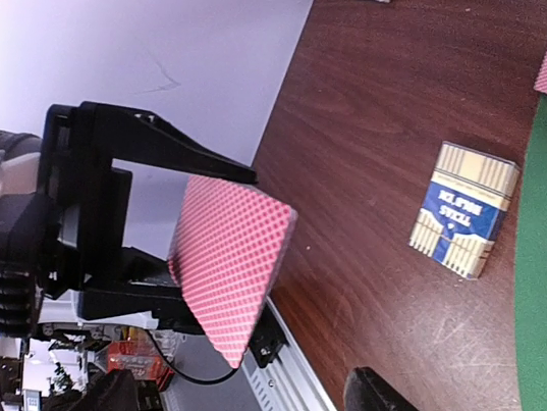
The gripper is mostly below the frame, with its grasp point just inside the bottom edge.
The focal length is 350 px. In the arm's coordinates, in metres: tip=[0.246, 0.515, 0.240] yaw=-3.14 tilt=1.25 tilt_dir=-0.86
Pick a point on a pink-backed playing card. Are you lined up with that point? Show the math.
Pink-backed playing card: pixel (233, 230)
Where the gripper would land, going straight down: (510, 328)
Error right in the image ≈ -0.024 m
Error up in the image ≈ 0.059 m
Image right, in the arm's axes = (cos(yaw), sin(yaw)) = (cos(-3.14), sin(-3.14)) = (-1.000, -0.002)
Image up, in the arm's axes = (-sin(yaw), cos(yaw)) = (0.002, -1.000)
Move = error right · image right + error up · image up = -0.024 · (-1.000, -0.002) + 0.059 · (0.002, -1.000) = (0.024, -0.059) m
Goal = tip + move = (0.246, 0.515) + (0.024, -0.059) = (0.270, 0.456) m
Distance to move = √(0.024² + (-0.059)²) = 0.064 m
Lined up (within 0.02 m)? 0.064 ≥ 0.02, so no
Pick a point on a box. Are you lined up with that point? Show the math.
Box: pixel (465, 208)
Where the gripper would land, going straight down: (510, 328)
Error right in the image ≈ -0.012 m
Error up in the image ≈ 0.094 m
Image right, in the arm's axes = (cos(yaw), sin(yaw)) = (cos(-3.14), sin(-3.14)) = (-1.000, -0.002)
Image up, in the arm's axes = (-sin(yaw), cos(yaw)) = (0.002, -1.000)
Move = error right · image right + error up · image up = -0.012 · (-1.000, -0.002) + 0.094 · (0.002, -1.000) = (0.012, -0.094) m
Goal = tip + move = (0.246, 0.515) + (0.012, -0.094) = (0.258, 0.421) m
Distance to move = √(0.012² + (-0.094)²) = 0.095 m
Lined up (within 0.02 m)? 0.095 ≥ 0.02, so no
